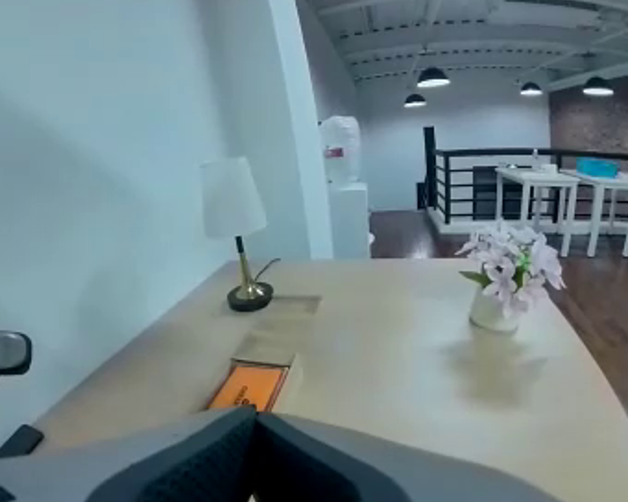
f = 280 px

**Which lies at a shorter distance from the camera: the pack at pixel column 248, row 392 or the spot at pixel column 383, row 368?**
The pack at pixel column 248, row 392

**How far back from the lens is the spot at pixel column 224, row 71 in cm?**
105.4 cm

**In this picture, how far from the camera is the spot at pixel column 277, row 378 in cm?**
37.0 cm

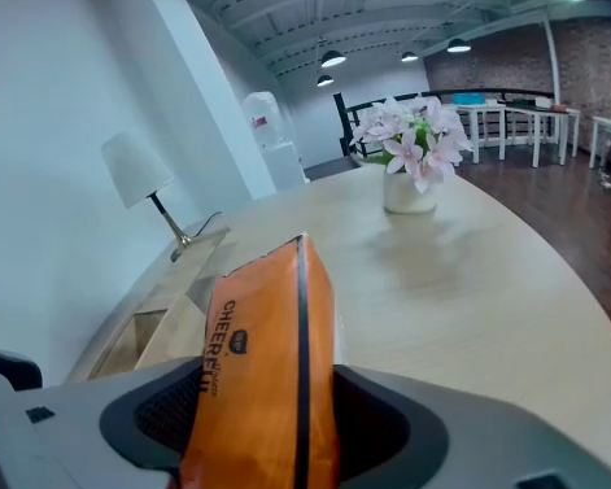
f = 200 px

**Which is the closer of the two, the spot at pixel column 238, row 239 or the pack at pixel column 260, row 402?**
The pack at pixel column 260, row 402

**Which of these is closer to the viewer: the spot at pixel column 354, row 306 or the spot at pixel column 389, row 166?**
The spot at pixel column 354, row 306

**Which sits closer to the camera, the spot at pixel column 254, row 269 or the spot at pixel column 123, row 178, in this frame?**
The spot at pixel column 254, row 269

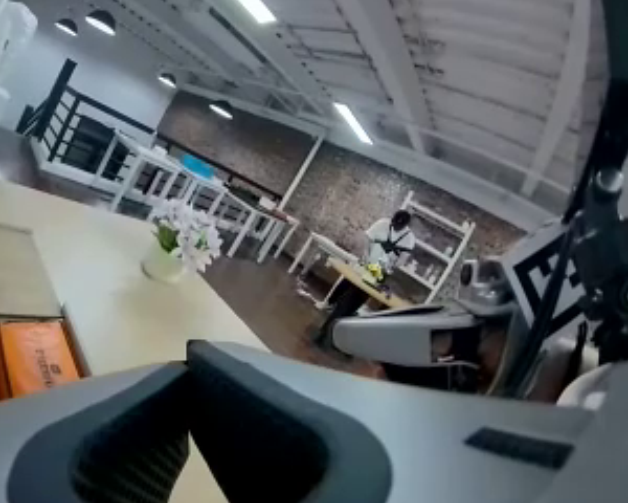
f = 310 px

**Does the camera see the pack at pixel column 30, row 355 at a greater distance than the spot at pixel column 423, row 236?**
Nope

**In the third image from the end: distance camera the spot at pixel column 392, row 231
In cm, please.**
358.2 cm

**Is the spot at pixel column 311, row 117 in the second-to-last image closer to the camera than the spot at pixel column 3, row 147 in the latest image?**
Nope

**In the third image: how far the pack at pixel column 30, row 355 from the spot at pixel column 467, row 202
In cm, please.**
540.5 cm

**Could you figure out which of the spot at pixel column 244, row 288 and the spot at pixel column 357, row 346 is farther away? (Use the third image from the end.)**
The spot at pixel column 244, row 288

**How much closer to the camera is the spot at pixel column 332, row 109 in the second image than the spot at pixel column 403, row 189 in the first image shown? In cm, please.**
82.5 cm

